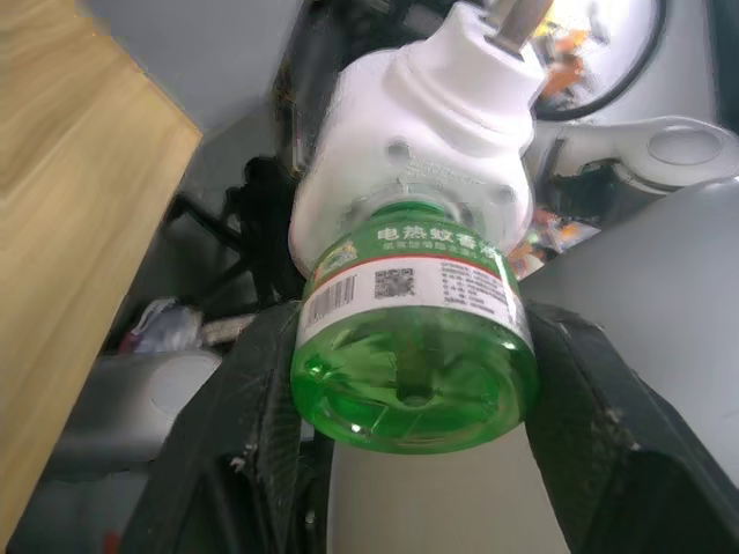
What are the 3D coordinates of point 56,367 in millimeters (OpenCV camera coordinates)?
(-189, 54, 272)

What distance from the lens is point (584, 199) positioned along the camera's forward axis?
0.308m

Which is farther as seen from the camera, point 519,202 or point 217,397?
point 519,202

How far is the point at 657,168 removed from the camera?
10.71 inches

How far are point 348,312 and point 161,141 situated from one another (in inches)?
18.64

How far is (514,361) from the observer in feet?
0.231

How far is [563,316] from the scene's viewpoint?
0.261ft

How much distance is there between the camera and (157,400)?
0.352 m

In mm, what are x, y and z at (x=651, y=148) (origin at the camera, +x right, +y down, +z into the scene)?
(173, -79, 276)

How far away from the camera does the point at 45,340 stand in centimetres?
27.4

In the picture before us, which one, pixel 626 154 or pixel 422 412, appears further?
pixel 626 154

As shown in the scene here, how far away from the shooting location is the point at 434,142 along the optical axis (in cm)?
9.2

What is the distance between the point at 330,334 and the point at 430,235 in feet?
0.079

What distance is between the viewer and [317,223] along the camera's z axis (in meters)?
0.105

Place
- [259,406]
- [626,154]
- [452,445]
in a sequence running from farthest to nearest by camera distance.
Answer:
[626,154], [452,445], [259,406]

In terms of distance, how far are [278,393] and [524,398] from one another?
4.0 centimetres

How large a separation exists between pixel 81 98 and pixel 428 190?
0.428 metres

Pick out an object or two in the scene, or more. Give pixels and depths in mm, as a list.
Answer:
- green bottle (414,334): 67 mm
